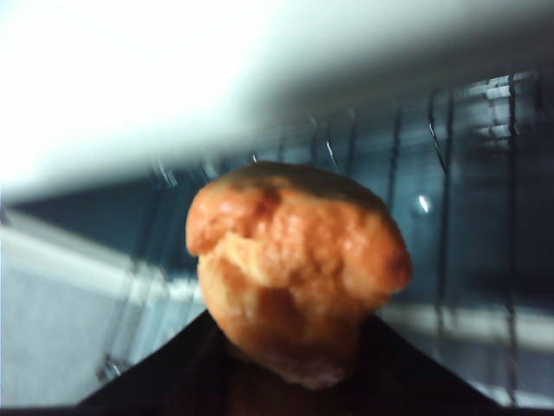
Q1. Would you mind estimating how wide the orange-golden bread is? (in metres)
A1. 0.046 m.

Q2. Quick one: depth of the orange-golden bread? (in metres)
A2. 0.078 m.

